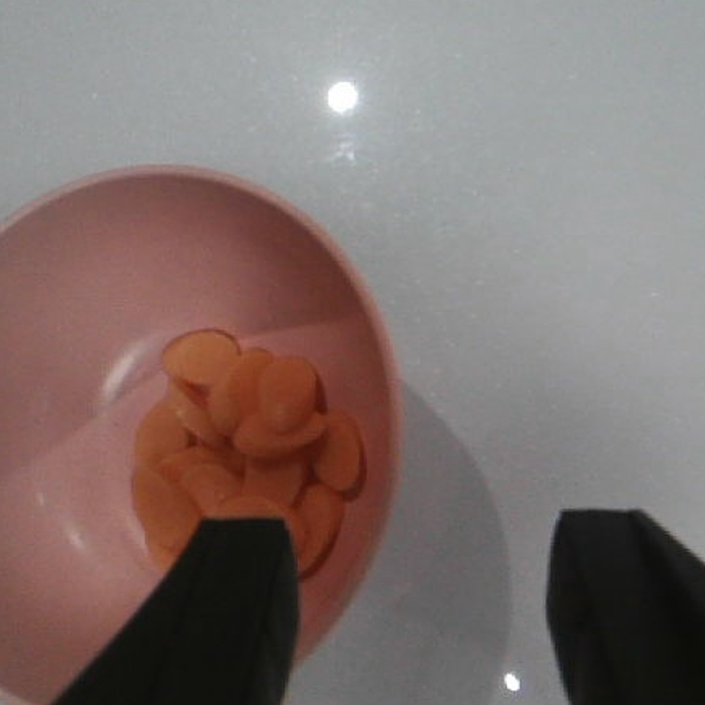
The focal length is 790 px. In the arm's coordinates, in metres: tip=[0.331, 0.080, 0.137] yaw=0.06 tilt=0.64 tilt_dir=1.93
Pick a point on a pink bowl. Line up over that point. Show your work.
Pink bowl: at (26, 385)
Going straight down, the gripper lands at: (507, 566)
Gap right in the image: about -0.125 m
Gap up in the image: about 0.052 m
Image right, in the arm's axes = (cos(yaw), sin(yaw)) = (cos(0.06), sin(0.06)) = (0.998, 0.060)
Image up, in the arm's axes = (-sin(yaw), cos(yaw)) = (-0.060, 0.998)
Move = gap right * image right + gap up * image up = -0.125 * (0.998, 0.060) + 0.052 * (-0.060, 0.998) = (-0.128, 0.044) m
Target = tip + move = (0.331, 0.080) + (-0.128, 0.044) = (0.203, 0.124) m
Length of the move = sqrt((-0.128)^2 + 0.044^2) = 0.135 m
Already lined up (within 0.02 m)? 0.135 >= 0.02, so no
